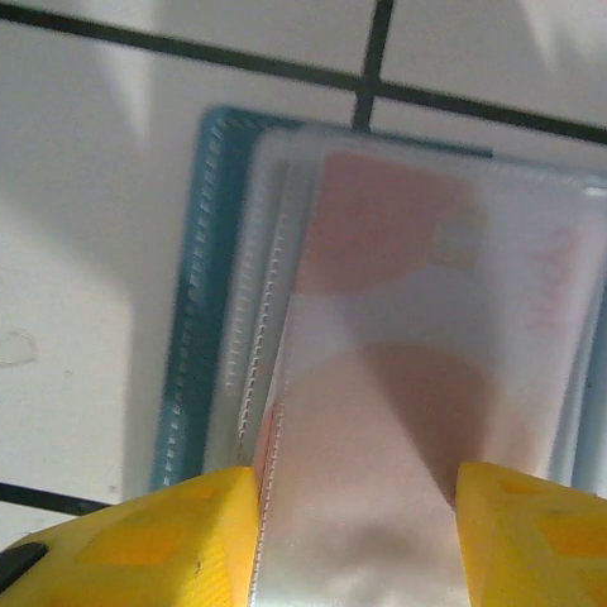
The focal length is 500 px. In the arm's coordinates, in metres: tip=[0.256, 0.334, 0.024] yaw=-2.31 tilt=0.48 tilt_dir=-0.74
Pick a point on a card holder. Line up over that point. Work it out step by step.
Card holder: at (186, 329)
Where the gripper would land: (355, 488)
Gap right in the image ≈ -0.035 m
Gap up in the image ≈ 0.031 m
Image right, in the arm's axes = (cos(yaw), sin(yaw)) = (cos(-2.31), sin(-2.31)) = (-0.674, -0.739)
Image up, in the arm's axes = (-sin(yaw), cos(yaw)) = (0.739, -0.674)
Move = gap right × image right + gap up × image up = -0.035 × (-0.674, -0.739) + 0.031 × (0.739, -0.674) = (0.046, 0.005) m
New position = tip + move = (0.256, 0.334) + (0.046, 0.005) = (0.302, 0.339) m
Length of the move = √(0.046² + 0.005²) = 0.046 m
Lined up to begin with (within 0.02 m)? 0.046 ≥ 0.02, so no
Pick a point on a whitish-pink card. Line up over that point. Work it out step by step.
Whitish-pink card: at (377, 380)
Where the gripper would land: (355, 488)
Gap right in the image ≈ 0.004 m
Gap up in the image ≈ 0.020 m
Image right, in the arm's axes = (cos(yaw), sin(yaw)) = (cos(-2.31), sin(-2.31)) = (-0.674, -0.739)
Image up, in the arm's axes = (-sin(yaw), cos(yaw)) = (0.739, -0.674)
Move = gap right × image right + gap up × image up = 0.004 × (-0.674, -0.739) + 0.020 × (0.739, -0.674) = (0.012, -0.016) m
New position = tip + move = (0.256, 0.334) + (0.012, -0.016) = (0.268, 0.318) m
Length of the move = √(0.012² + (-0.016)²) = 0.02000 m
Lined up to begin with (within 0.02 m)? 0.02000 ≥ 0.02, so no
